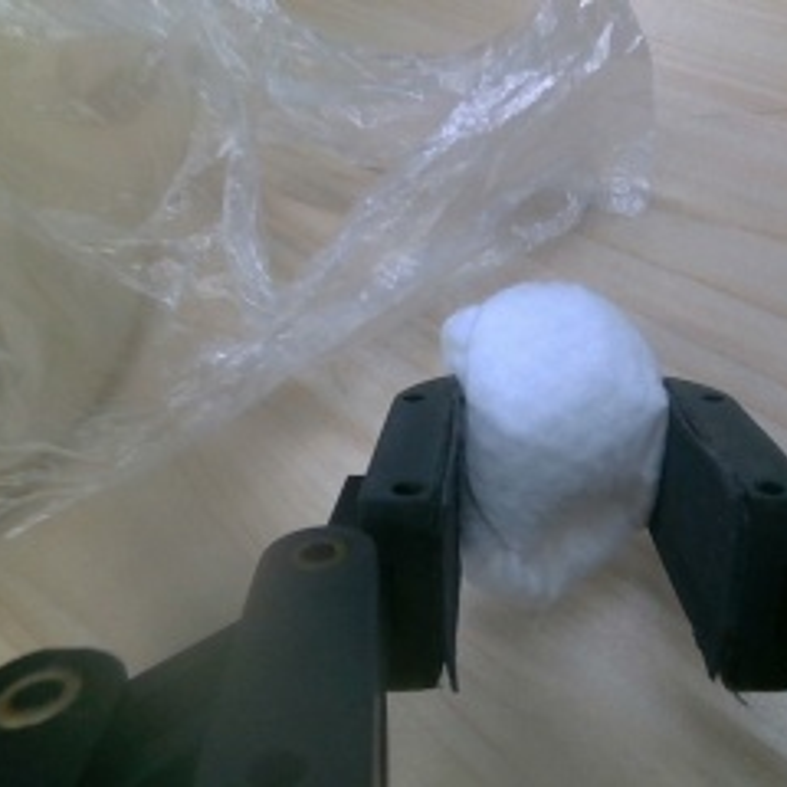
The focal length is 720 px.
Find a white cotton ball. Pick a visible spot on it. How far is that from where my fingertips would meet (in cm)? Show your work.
Where the fingertips would meet: at (550, 434), depth ≈ 11.2 cm
White cotton ball: at (545, 352), depth ≈ 9.4 cm
Ahead = object depth − fingertip depth = 9.4 − 11.2 = -1.8 cm
Right of the fingertips ≈ -0.2 cm
Down from the fingertips ≈ -1.2 cm
Distance = √(ahead² + right² + down²) = √((-1.8)² + (-0.2)² + (-1.2)²) = 2.2 cm
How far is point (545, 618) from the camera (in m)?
0.116
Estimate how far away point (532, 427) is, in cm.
9.0
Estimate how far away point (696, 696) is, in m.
0.112
